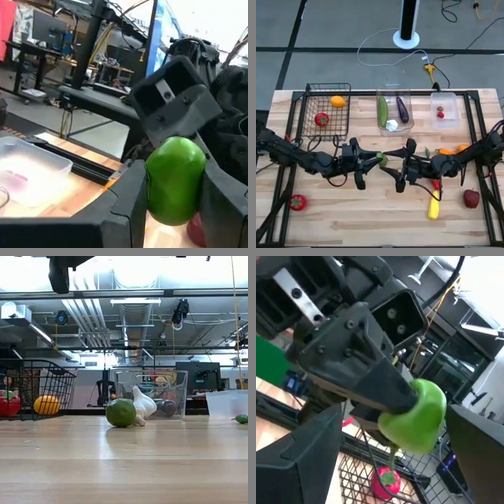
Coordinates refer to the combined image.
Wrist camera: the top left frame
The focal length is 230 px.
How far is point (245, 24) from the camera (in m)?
3.805
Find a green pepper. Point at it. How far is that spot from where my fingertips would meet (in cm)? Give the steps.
Where the fingertips would meet: pixel (172, 169), depth ~ 11.0 cm
Green pepper: pixel (174, 180), depth ~ 9.0 cm
Ahead = object depth - fingertip depth = 9.0 - 11.0 = -2.0 cm
Right of the fingertips ~ -0.1 cm
Down from the fingertips ~ 0.1 cm
Distance = sqrt(ahead**2 + right**2 + down**2) = sqrt((-2.0)**2 + (-0.1)**2 + 0.1**2) = 2.0 cm
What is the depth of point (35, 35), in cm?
360.1
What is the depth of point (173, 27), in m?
1.054
